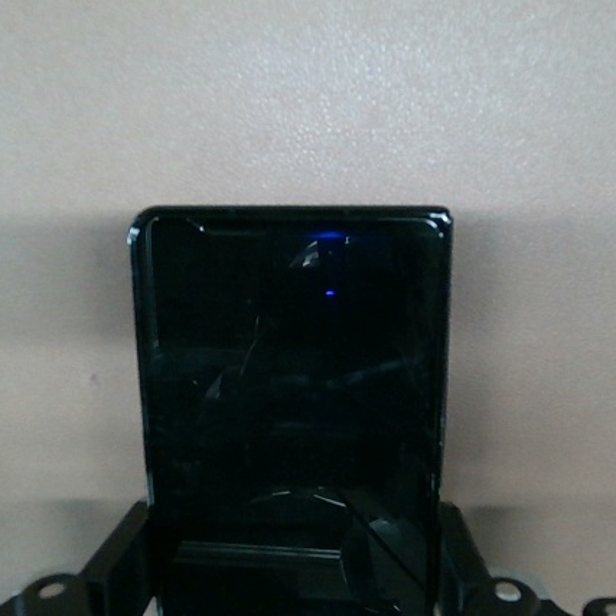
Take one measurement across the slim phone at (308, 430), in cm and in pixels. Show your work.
Actual size: about 6.8 cm
Opposite edges: (144, 430), (442, 430)
Size in the image = 442 - 144 = 298 px
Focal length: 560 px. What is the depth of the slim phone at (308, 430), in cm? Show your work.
Distance = focal length * actual size / size in the image = 560 * 6.8 / 298 = 12.8 cm
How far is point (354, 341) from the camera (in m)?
0.12
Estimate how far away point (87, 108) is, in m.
0.12
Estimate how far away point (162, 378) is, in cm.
12.6
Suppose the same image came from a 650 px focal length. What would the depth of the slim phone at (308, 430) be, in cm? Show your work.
Distance = focal length * actual size / size in the image = 650 * 6.8 / 298 = 14.8 cm
